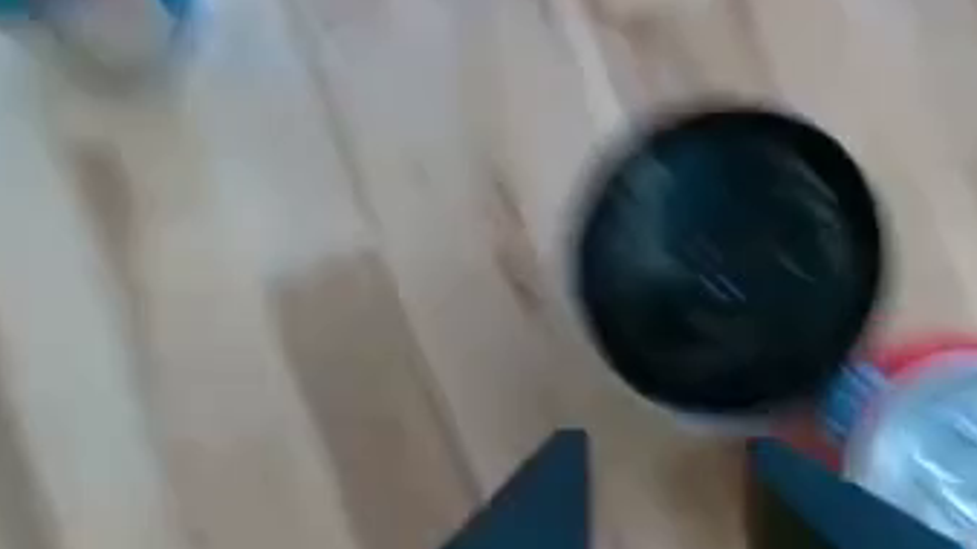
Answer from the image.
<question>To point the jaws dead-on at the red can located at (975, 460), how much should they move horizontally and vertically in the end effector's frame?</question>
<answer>Right 6.6 cm, down 4.0 cm.</answer>
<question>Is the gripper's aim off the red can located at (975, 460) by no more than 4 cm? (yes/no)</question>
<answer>No.</answer>
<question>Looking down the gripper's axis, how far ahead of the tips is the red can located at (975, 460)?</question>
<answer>Approx. 7.4 cm.</answer>
